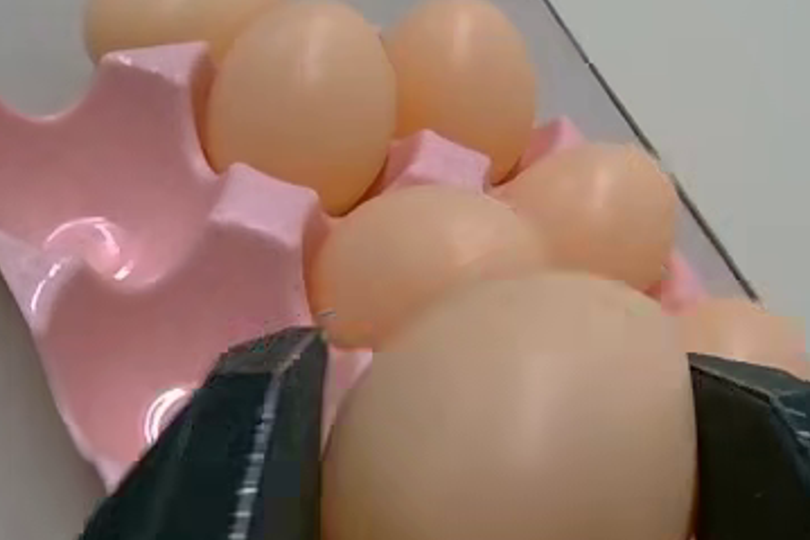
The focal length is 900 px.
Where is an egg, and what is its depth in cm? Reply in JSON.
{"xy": [511, 482], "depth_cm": 8.0}
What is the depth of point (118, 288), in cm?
15.7
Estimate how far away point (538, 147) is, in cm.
22.5
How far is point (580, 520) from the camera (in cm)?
8.1
